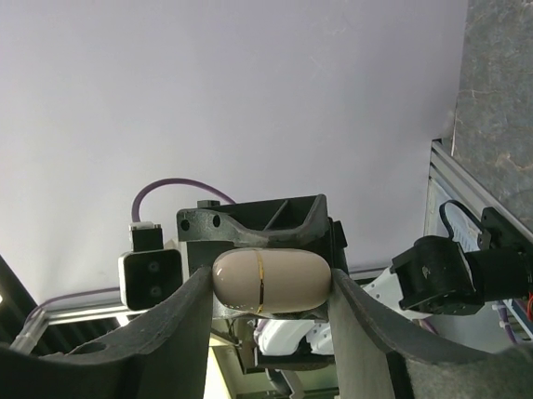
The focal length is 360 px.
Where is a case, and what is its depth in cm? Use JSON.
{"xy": [272, 280], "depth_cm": 13.0}
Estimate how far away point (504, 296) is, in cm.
41.4
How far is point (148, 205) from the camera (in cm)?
73.0
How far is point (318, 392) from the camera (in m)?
4.487
